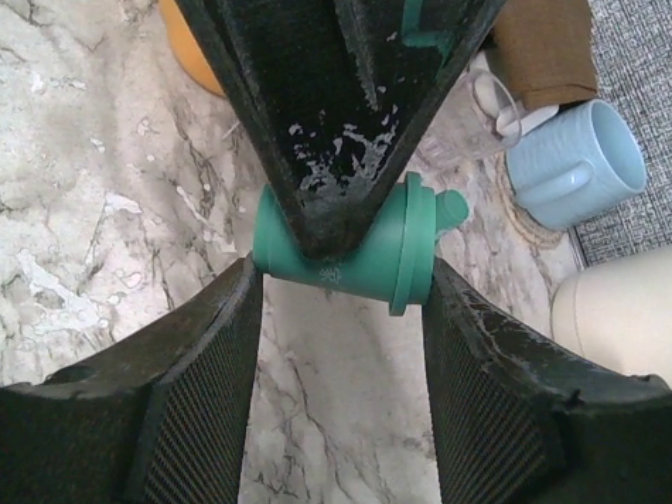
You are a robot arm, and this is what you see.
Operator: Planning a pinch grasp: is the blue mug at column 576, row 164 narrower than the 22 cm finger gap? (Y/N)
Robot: Y
